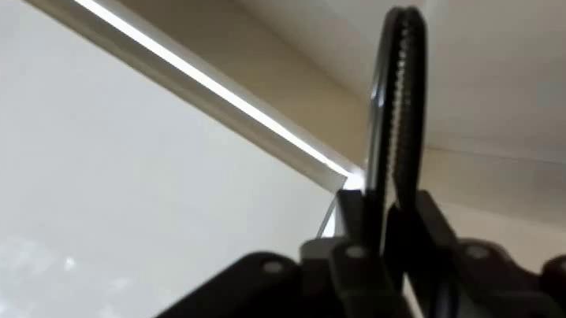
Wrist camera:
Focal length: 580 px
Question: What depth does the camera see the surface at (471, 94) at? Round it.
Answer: Around 31 inches.

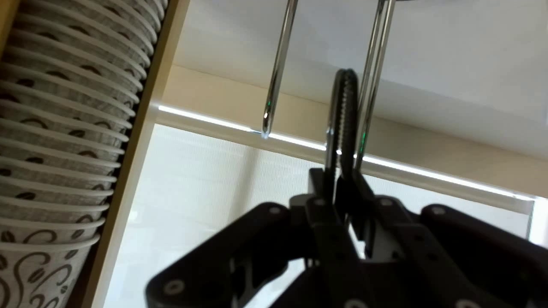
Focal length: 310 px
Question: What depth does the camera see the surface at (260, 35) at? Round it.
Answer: Around 21 inches.

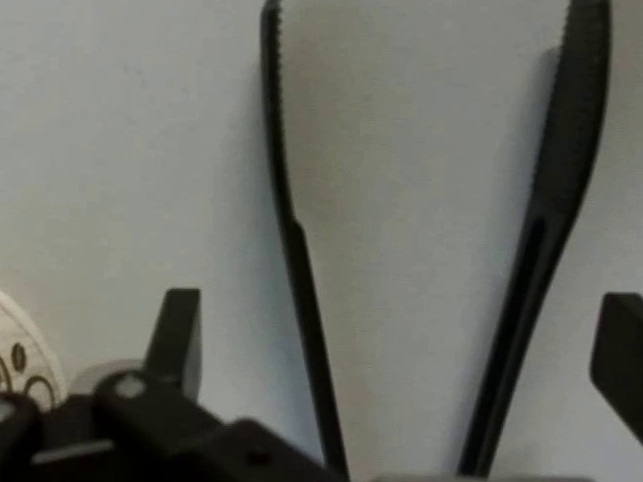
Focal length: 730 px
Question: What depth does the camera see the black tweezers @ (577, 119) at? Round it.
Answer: Around 7 inches.

